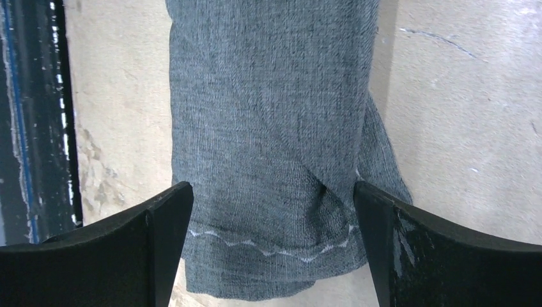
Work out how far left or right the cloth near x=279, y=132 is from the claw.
Something like 0.003 m to the right.
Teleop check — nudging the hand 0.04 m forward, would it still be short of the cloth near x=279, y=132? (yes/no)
no
